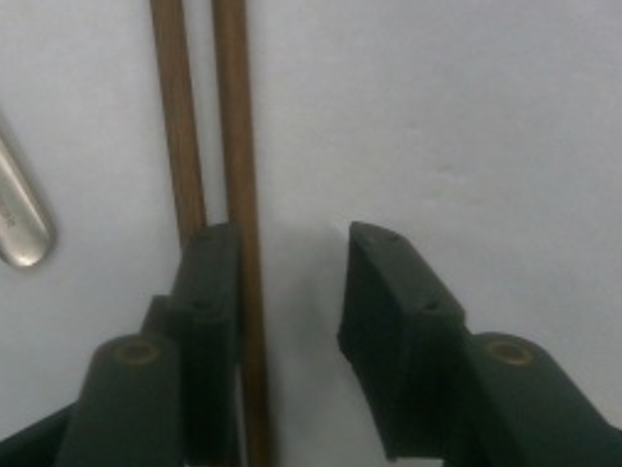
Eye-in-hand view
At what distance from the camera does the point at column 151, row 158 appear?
Approximately 111mm
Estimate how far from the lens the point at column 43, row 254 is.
Approximately 107mm
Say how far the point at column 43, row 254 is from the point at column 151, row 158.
Approximately 31mm
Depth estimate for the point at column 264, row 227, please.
Approximately 115mm
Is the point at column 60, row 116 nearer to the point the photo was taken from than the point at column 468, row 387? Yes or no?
No
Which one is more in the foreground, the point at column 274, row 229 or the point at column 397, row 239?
The point at column 397, row 239
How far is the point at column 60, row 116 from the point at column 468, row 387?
Approximately 94mm
